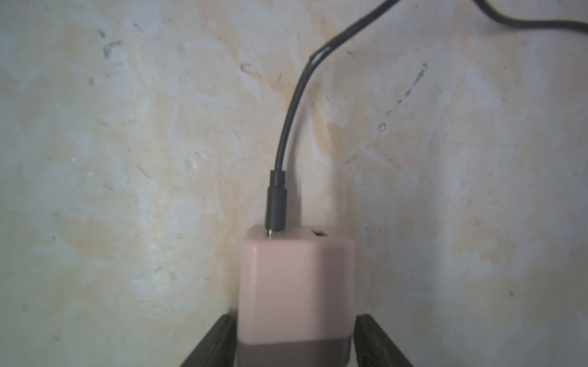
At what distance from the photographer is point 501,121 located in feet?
0.352

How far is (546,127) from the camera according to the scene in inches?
4.35

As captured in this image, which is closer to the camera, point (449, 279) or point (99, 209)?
point (99, 209)

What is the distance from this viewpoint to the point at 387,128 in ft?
0.329

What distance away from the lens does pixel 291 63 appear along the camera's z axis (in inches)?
3.68

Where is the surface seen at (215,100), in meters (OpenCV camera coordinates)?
(-0.032, -0.031, 0.090)

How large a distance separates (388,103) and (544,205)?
0.100 meters

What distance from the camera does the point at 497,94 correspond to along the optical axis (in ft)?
0.349

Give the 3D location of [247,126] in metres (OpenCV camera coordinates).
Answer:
(-0.019, -0.022, 0.092)

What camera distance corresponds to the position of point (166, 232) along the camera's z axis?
8.9 cm

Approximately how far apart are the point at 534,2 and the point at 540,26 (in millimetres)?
11

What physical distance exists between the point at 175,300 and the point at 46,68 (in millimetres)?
94

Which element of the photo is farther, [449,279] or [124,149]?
[449,279]

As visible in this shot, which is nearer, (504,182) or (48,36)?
(48,36)

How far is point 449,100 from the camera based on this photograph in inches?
4.07

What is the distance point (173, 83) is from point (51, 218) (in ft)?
0.218

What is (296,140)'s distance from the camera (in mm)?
95
